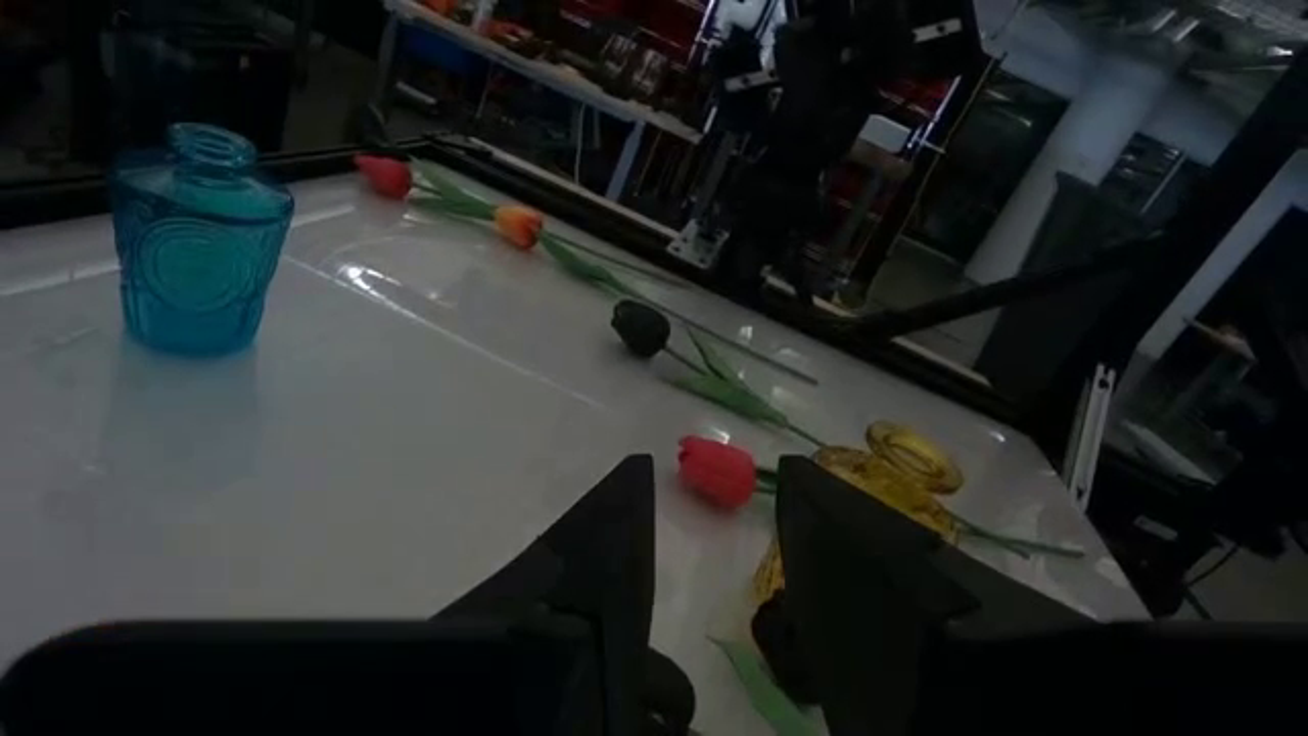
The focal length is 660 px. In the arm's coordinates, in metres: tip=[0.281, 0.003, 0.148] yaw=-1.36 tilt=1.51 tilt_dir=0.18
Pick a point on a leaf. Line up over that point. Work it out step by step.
Leaf: pixel (769, 702)
Spot straight below the gripper: below the picture
Offset right in the picture ≈ 0.092 m
Offset up in the picture ≈ 0.086 m
Picture right, in the arm's axes = (cos(yaw), sin(yaw)) = (cos(-1.36), sin(-1.36)) = (0.209, -0.978)
Picture up, in the arm's axes = (-sin(yaw), cos(yaw)) = (0.978, 0.209)
Move = offset right × picture right + offset up × picture up = 0.092 × (0.209, -0.978) + 0.086 × (0.978, 0.209) = (0.103, -0.072) m
Target = tip + move = (0.281, 0.003) + (0.103, -0.072) = (0.384, -0.069) m
Distance to move = √(0.103² + (-0.072)²) = 0.126 m
Lined up before the move (within 0.02 m)? 0.126 ≥ 0.02, so no
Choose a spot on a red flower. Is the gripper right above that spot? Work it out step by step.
Red flower: pixel (720, 479)
Spot straight below the gripper: below the picture
Offset right in the picture ≈ 0.079 m
Offset up in the picture ≈ 0.220 m
Picture right, in the arm's axes = (cos(yaw), sin(yaw)) = (cos(-1.36), sin(-1.36)) = (0.209, -0.978)
Picture up, in the arm's axes = (-sin(yaw), cos(yaw)) = (0.978, 0.209)
Move = offset right × picture right + offset up × picture up = 0.079 × (0.209, -0.978) + 0.220 × (0.978, 0.209) = (0.232, -0.031) m
Target = tip + move = (0.281, 0.003) + (0.232, -0.031) = (0.513, -0.028) m
Distance to move = √(0.232² + (-0.031)²) = 0.234 m
Lined up (within 0.02 m)? 0.234 ≥ 0.02, so no
